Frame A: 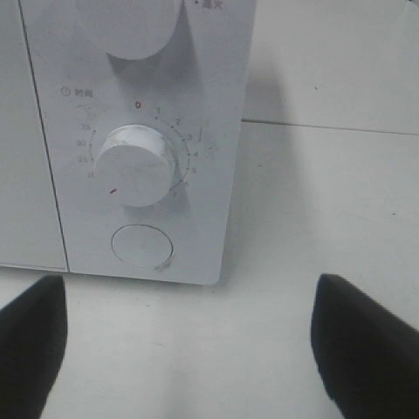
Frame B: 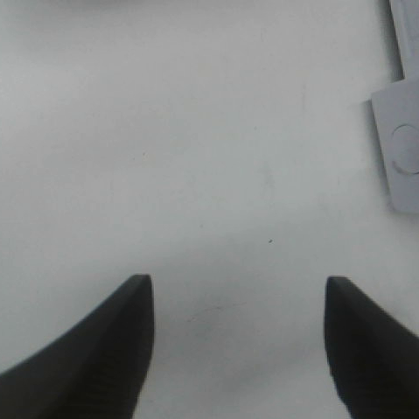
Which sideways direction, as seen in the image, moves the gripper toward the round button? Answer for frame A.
left
